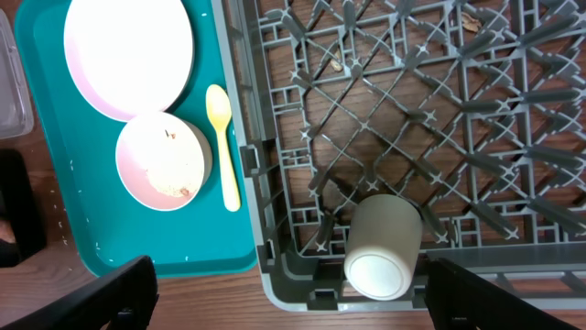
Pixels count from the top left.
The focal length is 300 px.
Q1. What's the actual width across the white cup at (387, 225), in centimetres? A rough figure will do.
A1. 6 cm

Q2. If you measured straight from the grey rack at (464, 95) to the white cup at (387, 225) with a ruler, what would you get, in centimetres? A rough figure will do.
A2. 16 cm

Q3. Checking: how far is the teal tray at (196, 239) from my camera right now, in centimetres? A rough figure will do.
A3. 41 cm

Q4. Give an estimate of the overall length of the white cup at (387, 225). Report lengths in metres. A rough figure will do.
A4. 0.10 m

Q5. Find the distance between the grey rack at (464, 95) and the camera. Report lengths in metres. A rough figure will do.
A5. 0.30 m

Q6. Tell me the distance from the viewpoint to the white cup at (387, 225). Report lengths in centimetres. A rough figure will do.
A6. 27 cm

